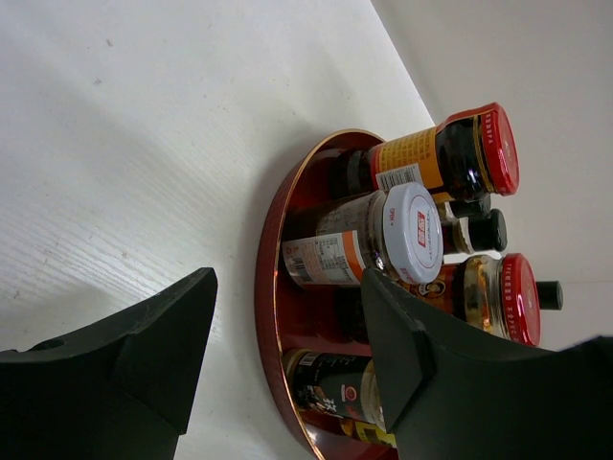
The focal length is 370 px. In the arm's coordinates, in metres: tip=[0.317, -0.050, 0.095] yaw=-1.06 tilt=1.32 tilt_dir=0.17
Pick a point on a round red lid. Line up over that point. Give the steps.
Round red lid: at (499, 143)
Spot straight below the gripper: (171, 292)
Error right in the image ≈ 0.137 m
Error up in the image ≈ 0.097 m
Image right, in the arm's axes = (cos(yaw), sin(yaw)) = (cos(-1.06), sin(-1.06)) = (0.489, -0.872)
Image up, in the arm's axes = (-sin(yaw), cos(yaw)) = (0.872, 0.489)
Move = error right · image right + error up · image up = 0.137 · (0.489, -0.872) + 0.097 · (0.872, 0.489) = (0.152, -0.072) m
New position = tip + move = (0.317, -0.050) + (0.152, -0.072) = (0.469, -0.122) m
Distance to move = √(0.152² + (-0.072)²) = 0.168 m
Lined up already (within 0.02 m)? 0.168 ≥ 0.02, so no
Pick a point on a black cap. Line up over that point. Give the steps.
Black cap: at (550, 289)
Spot straight below the gripper: (171, 292)
Error right in the image ≈ 0.242 m
Error up in the image ≈ 0.011 m
Image right, in the arm's axes = (cos(yaw), sin(yaw)) = (cos(-1.06), sin(-1.06)) = (0.489, -0.872)
Image up, in the arm's axes = (-sin(yaw), cos(yaw)) = (0.872, 0.489)
Move = error right · image right + error up · image up = 0.242 · (0.489, -0.872) + 0.011 · (0.872, 0.489) = (0.128, -0.206) m
New position = tip + move = (0.317, -0.050) + (0.128, -0.206) = (0.445, -0.256) m
Distance to move = √(0.128² + (-0.206)²) = 0.243 m
Lined up already (within 0.02 m)? 0.243 ≥ 0.02, so no
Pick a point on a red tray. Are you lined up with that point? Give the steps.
Red tray: at (294, 318)
Spot straight below the gripper: (171, 292)
Error right in the image ≈ 0.098 m
Error up in the image ≈ -0.010 m
Image right, in the arm's axes = (cos(yaw), sin(yaw)) = (cos(-1.06), sin(-1.06)) = (0.489, -0.872)
Image up, in the arm's axes = (-sin(yaw), cos(yaw)) = (0.872, 0.489)
Move = error right · image right + error up · image up = 0.098 · (0.489, -0.872) + (-0.010) · (0.872, 0.489) = (0.039, -0.090) m
New position = tip + move = (0.317, -0.050) + (0.039, -0.090) = (0.356, -0.140) m
Distance to move = √(0.039² + (-0.090)²) = 0.098 m
Lined up (within 0.02 m)? 0.098 ≥ 0.02, so no
